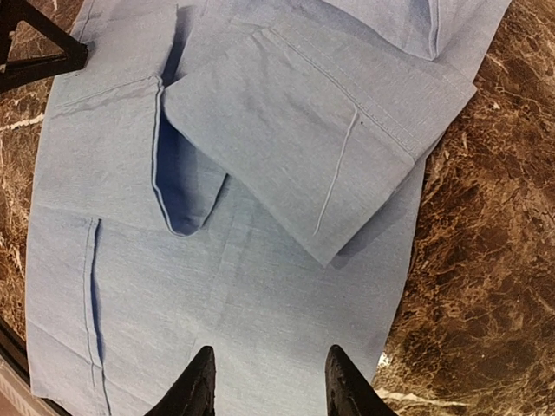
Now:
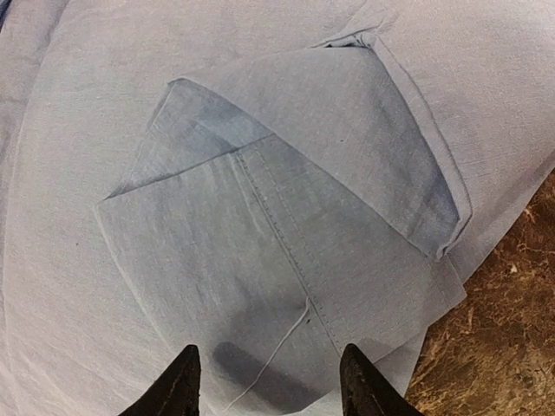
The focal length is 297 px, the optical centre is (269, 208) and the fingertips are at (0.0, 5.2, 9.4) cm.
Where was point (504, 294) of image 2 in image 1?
[492, 125]
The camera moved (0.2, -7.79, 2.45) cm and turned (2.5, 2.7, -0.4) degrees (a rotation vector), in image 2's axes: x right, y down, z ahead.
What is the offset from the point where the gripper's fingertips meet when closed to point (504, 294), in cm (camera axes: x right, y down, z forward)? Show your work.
Same point in image 1: (492, 125)
Lens distortion: too large to triangulate
Estimated depth ≈ 10.5 cm
Right of the camera ≈ 11.0 cm
Down from the camera ≈ 4.0 cm
Offset = (right, down, depth) - fingertips = (11.0, 4.0, 10.5) - (0.0, 5.2, 9.4) = (11.0, -1.2, 1.1) cm
Between the fingers? no
